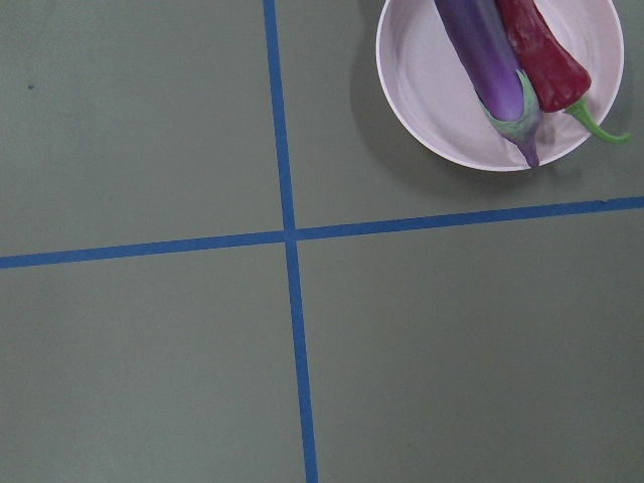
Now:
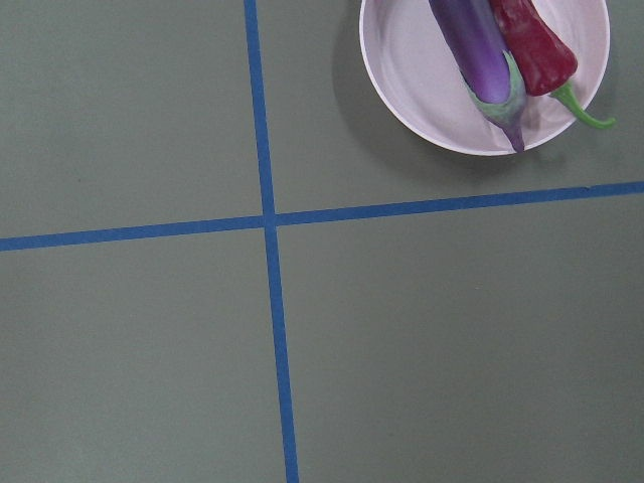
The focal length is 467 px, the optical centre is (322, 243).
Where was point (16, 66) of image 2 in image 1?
[52, 91]
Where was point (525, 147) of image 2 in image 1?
[540, 162]
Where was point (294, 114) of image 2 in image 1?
[313, 132]
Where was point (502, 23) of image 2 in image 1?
[515, 43]
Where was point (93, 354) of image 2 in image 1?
[122, 363]
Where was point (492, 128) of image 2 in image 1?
[507, 144]
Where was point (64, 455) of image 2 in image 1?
[95, 459]
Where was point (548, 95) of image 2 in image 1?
[563, 111]
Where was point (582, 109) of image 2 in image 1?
[596, 124]
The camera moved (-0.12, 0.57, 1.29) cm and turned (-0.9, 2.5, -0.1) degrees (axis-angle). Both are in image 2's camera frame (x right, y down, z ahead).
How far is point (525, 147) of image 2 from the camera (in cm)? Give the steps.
Match in image 1: (540, 162)
Lens distortion: small
With the camera's turn undone = (540, 162) rotated by (0.9, -2.5, 0.1) degrees = (516, 156)
Disparity in x = 516 - 525 = -9 px, too small to triangulate
Estimated depth ≈ 36.5 cm
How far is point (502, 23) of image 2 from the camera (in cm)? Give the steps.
Match in image 1: (515, 43)
Lens distortion: small
With the camera's turn undone = (515, 43) rotated by (0.9, -2.5, 0.1) degrees = (493, 38)
Disparity in y = 38 - 23 = 15 px
Pixels from centre = 38 - 243 = -205 px
Depth = (focal length × move down - pixels from centre × move ahead) / disparity = (467 × 0.57 - (-205) × 1.29) / 15 = (266.19 - (-264.45)) / 15 = 530.64 / 15 = 35.4 cm
